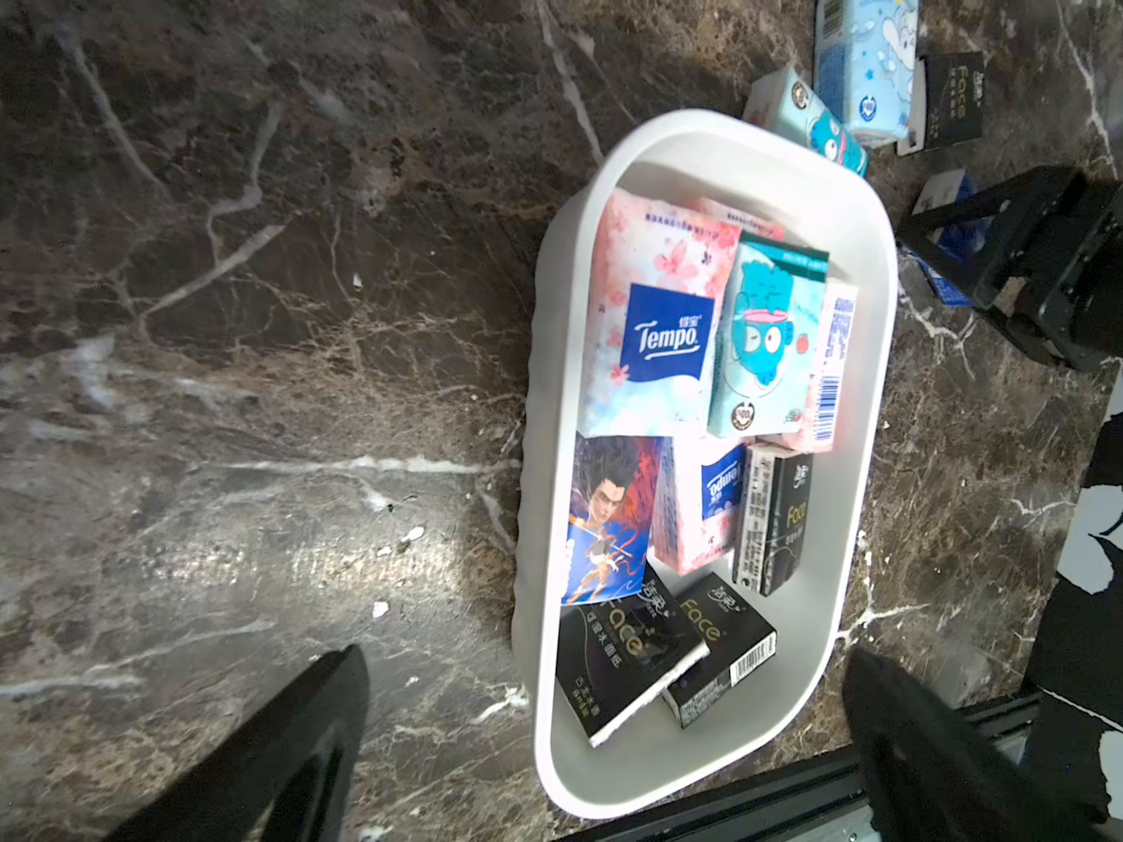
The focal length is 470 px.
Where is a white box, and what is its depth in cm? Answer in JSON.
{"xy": [695, 153], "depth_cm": 16.6}
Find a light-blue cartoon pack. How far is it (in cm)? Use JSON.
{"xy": [775, 288], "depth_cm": 17.7}
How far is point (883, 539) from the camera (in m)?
0.37
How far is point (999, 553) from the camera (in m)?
0.50
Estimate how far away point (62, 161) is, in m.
0.12
